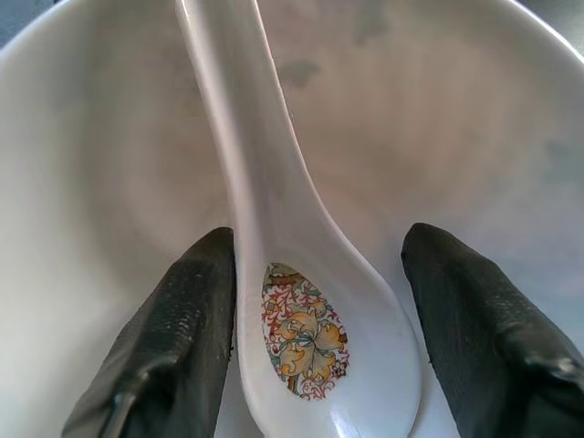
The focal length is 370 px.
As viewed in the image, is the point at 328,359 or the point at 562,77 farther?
the point at 328,359

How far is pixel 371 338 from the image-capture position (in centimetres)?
10.7

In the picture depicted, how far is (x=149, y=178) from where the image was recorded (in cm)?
10.4

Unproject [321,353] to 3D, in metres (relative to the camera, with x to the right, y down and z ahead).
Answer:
(0.009, 0.041, 0.108)

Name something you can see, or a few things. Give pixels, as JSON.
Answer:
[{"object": "white flower-painted spoon", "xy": [247, 119]}]

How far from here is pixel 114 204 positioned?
0.333 ft

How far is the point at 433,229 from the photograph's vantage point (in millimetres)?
88

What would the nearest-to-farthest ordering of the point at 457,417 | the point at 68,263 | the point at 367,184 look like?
1. the point at 457,417
2. the point at 68,263
3. the point at 367,184

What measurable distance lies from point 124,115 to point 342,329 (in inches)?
3.33

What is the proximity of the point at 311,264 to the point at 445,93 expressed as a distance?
0.060 metres

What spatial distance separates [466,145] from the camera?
99 millimetres

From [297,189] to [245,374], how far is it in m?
0.047

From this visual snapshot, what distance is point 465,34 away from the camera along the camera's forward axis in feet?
0.281

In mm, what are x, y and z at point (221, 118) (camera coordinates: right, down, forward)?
(-15, -21, 80)

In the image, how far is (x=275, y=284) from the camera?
11.2cm

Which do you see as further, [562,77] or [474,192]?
[474,192]

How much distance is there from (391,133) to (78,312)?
0.098 metres

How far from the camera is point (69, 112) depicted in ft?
0.278
